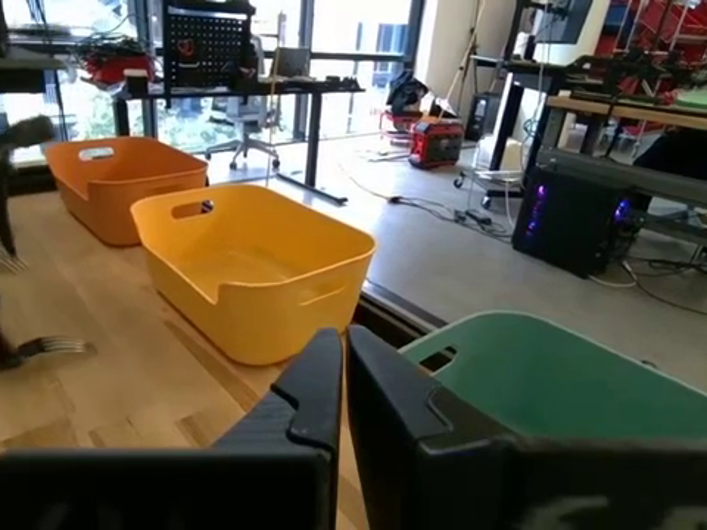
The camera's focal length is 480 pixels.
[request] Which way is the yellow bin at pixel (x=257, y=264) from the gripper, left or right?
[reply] left
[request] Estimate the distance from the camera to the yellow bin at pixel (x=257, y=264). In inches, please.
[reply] 19.6
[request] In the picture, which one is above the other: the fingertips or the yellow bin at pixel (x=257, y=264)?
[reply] the yellow bin at pixel (x=257, y=264)
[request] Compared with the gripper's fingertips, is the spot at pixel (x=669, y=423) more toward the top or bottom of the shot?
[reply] bottom
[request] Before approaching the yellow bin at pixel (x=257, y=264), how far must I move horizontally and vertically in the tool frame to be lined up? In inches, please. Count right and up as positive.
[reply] [-2.1, -4.6]
